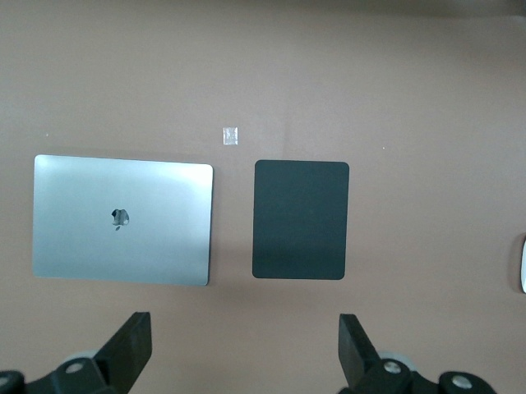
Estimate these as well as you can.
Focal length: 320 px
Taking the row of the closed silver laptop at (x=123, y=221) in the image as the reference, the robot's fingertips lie below it.
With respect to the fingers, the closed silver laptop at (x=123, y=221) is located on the left.
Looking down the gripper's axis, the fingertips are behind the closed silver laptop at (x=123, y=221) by 38.0 cm.
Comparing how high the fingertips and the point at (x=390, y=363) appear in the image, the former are higher.
